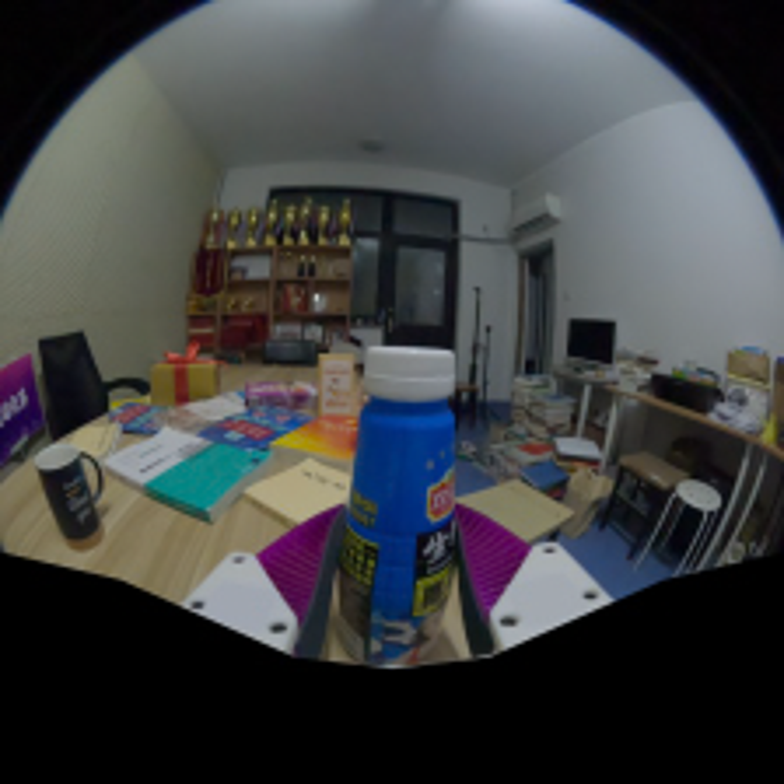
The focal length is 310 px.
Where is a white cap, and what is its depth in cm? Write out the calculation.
Position in the image: (407, 369)
Endpoints: (365, 374), (453, 374)
Size in the image = 453 - 365 = 88 px
Physical size ≈ 3.3 cm
Depth = focal length * physical size / size in the image = 310 * 3.3 / 88 = 11.6 cm
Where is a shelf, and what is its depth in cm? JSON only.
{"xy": [281, 267], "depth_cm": 294.2}
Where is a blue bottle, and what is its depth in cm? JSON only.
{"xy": [404, 502], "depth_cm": 10.6}
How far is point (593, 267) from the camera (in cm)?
207.8
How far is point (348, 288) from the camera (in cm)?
306.5
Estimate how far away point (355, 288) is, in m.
3.302
